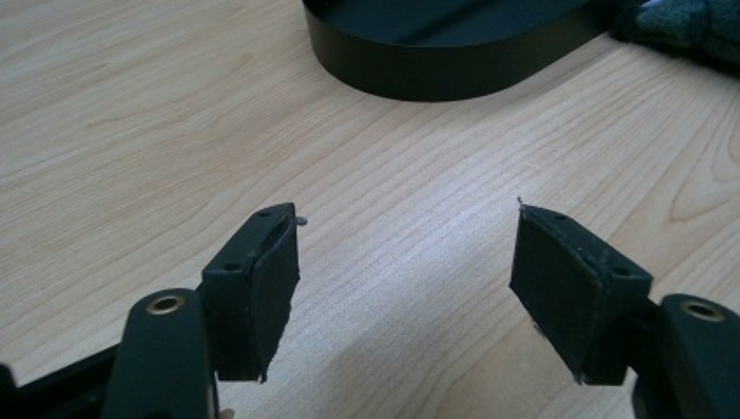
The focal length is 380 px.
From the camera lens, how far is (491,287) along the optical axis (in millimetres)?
135

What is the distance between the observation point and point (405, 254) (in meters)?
0.145

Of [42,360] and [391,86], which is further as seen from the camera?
[391,86]

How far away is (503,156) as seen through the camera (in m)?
0.169

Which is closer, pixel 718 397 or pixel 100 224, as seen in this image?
pixel 718 397

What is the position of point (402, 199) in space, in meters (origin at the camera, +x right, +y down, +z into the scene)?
(0.013, -0.004, 0.160)

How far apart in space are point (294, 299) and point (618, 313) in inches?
4.04

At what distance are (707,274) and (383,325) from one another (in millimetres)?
114

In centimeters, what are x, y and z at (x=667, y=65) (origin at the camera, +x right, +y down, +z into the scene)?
(15.4, -7.5, 19.4)

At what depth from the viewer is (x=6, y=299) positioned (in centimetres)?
14.8

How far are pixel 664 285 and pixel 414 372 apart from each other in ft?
0.301

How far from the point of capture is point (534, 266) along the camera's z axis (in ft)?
0.290

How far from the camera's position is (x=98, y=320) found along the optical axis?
140 millimetres

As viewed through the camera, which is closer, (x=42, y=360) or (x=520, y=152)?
(x=42, y=360)

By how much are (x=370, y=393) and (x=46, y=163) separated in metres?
0.199

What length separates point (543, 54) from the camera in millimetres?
194

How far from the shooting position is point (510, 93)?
0.193 meters

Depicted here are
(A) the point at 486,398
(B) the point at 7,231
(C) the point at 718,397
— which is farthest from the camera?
(B) the point at 7,231

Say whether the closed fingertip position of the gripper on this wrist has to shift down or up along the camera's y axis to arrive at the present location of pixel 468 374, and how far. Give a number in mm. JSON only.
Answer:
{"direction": "down", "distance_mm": 45}

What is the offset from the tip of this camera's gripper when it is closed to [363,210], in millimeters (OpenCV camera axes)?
(-12, -7, 45)

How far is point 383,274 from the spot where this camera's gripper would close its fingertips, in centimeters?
3.3

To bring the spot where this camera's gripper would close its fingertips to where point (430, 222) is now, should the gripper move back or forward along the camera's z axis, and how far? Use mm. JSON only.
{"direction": "forward", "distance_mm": 39}

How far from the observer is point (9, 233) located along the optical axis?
0.167 meters

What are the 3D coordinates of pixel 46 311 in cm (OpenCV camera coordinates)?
(-12.4, 3.9, 14.4)

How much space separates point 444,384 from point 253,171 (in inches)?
4.76

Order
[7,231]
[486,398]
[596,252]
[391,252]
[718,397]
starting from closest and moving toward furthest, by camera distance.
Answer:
1. [718,397]
2. [596,252]
3. [486,398]
4. [391,252]
5. [7,231]

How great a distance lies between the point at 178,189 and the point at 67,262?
0.052 metres
